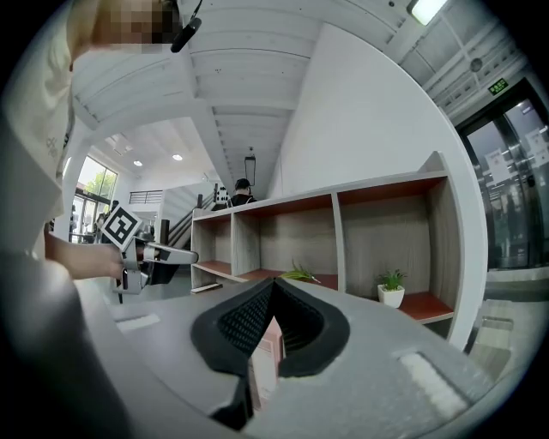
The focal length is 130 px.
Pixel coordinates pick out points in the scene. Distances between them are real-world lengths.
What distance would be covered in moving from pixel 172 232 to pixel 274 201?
357.2 cm

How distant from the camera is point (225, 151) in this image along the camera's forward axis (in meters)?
2.30

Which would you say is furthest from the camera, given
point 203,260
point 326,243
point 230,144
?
point 230,144

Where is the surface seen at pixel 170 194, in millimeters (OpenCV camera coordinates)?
(-2647, -541, 2756)

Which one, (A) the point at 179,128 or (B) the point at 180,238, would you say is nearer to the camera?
(A) the point at 179,128

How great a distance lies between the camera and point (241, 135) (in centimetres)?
194.3

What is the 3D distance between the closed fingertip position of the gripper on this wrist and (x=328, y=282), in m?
0.25

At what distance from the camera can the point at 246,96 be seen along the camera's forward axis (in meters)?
1.14

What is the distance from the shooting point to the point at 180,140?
8.645ft

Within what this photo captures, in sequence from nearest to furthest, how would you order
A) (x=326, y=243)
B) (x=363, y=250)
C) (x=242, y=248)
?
(x=363, y=250), (x=326, y=243), (x=242, y=248)

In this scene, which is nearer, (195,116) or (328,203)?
(328,203)

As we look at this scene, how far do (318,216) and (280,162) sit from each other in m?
2.00

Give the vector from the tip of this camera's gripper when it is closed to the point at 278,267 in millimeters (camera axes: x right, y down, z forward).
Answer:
(20, 128, 330)

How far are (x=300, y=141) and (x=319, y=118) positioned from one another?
43.7cm

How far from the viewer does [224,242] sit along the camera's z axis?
1.994 feet

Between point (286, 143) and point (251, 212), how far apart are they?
1736mm

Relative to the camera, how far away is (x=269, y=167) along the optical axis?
2957 mm

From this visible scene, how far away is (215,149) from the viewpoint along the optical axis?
6.670ft

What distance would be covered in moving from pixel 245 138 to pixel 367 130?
2126 millimetres

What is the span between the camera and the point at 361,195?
0.26m

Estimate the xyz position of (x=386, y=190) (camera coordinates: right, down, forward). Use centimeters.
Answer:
(24.1, -5.3, 22.7)

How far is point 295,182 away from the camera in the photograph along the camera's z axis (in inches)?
53.34

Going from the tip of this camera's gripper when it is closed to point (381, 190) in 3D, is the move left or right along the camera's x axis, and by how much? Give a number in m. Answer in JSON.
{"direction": "right", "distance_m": 0.233}

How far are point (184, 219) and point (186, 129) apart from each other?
2405 millimetres

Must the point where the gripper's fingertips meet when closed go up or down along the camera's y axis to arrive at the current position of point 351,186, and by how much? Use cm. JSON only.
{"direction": "up", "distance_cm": 11.0}

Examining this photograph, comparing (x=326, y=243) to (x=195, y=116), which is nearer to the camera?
(x=326, y=243)

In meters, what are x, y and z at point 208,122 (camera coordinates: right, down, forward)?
(-0.906, -1.289, 1.451)
